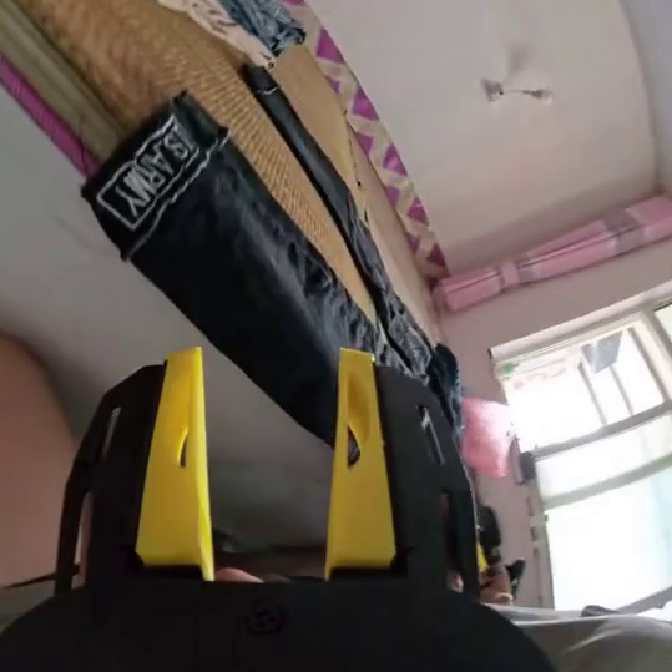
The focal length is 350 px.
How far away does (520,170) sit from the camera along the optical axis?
7.230 ft

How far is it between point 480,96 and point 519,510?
2.447 meters

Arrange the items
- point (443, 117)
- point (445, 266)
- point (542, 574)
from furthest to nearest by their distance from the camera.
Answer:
point (445, 266) → point (443, 117) → point (542, 574)

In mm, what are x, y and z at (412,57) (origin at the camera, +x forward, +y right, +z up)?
(1722, 522, 1644)

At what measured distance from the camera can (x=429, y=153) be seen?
2176mm

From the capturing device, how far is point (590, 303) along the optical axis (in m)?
2.160

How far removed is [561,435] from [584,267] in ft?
4.129

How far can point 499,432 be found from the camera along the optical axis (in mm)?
1544

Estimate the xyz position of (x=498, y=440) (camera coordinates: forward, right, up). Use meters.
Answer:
(1.511, 0.758, -0.468)

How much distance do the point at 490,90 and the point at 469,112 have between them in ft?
0.695

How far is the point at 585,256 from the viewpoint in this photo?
2.256 meters

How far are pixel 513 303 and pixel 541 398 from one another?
0.721m

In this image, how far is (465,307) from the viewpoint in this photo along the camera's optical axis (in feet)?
8.654

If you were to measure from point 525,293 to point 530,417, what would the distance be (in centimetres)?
90.8

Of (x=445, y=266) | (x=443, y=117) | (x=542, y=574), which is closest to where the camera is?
(x=542, y=574)

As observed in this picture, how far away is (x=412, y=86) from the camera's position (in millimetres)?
1854

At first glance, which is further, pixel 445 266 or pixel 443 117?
pixel 445 266

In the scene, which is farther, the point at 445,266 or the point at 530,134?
the point at 445,266

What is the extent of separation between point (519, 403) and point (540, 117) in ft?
6.210

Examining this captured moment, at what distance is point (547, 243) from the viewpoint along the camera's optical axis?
7.868 ft

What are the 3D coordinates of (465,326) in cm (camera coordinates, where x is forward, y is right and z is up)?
(256.3, 96.9, 7.6)

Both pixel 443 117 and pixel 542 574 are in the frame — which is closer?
pixel 542 574

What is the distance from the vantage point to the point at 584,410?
1.943 meters
